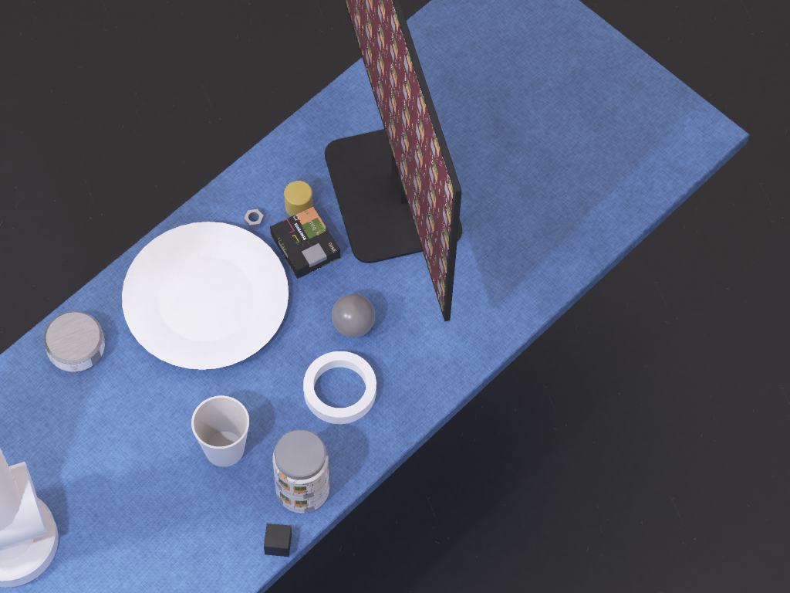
distance between the plate at column 204, row 295 and the point at column 356, row 585 (centimeters)	70
distance between the point at column 177, row 254 and the nut at column 254, row 214 (centimeters)	13
distance between the point at column 359, row 21 and the jar at column 301, row 471 (centimeters)	69
distance between the point at column 331, row 543 and the point at column 232, row 433 (centimeters)	64
distance between the point at column 189, row 150 and the point at column 533, row 72 (centimeters)	89
viewer distance to the jar at column 301, row 471 (centimeters)	260
the plate at column 204, row 295 camera depth (centimeters)	287
